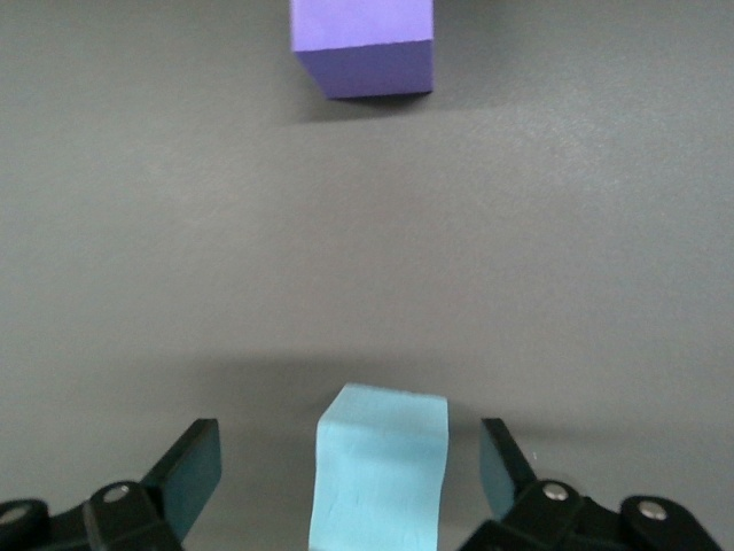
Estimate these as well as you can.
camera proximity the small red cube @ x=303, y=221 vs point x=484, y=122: Not in this picture.
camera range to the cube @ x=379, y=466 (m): 0.189
